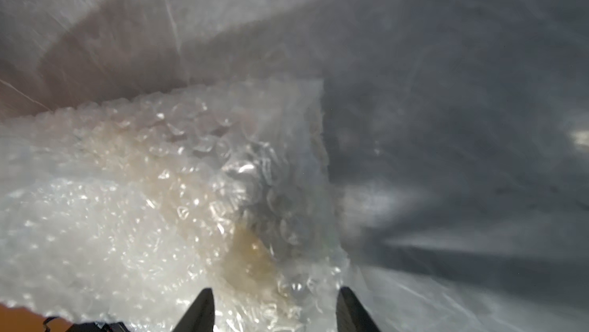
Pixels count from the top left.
Say whether the arm needs to shift left or right to align with the close bubble wrap near (139, 230).
Answer: From the hand's current position, the close bubble wrap near (139, 230) is to the left.
How far in the gripper's pointing direction does the close bubble wrap near (139, 230) lie beyond the fingertips?
Answer: To be level with the close bubble wrap near (139, 230), the gripper must still advance 2.9cm.
